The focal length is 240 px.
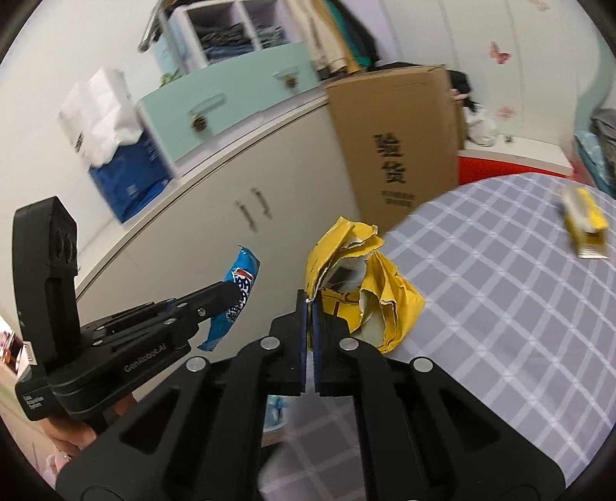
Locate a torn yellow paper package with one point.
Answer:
(365, 286)

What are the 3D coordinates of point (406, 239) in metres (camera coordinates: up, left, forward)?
(-0.002, -0.107, 0.247)

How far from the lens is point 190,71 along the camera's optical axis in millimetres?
580

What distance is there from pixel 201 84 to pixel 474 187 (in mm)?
769

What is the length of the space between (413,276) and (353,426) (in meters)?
0.14

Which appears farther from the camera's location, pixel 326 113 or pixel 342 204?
pixel 342 204

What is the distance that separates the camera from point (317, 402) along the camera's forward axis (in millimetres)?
149

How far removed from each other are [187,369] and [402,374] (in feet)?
0.24

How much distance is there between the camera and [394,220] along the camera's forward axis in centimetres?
105.7

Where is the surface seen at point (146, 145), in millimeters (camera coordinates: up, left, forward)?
(285, 503, 564)

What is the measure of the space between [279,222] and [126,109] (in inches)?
25.85

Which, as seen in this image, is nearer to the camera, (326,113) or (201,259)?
(201,259)

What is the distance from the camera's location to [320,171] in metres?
0.92

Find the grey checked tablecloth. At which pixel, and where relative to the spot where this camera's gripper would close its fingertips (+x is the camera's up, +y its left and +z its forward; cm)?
[500, 308], offset (-2.3, -16.0, 1.5)

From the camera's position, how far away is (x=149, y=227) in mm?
503

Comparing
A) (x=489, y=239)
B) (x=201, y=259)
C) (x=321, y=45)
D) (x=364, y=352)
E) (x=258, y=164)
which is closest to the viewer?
(x=364, y=352)

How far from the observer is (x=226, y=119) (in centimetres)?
68.4

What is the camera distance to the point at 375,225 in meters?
1.16

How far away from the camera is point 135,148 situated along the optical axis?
1.733 feet
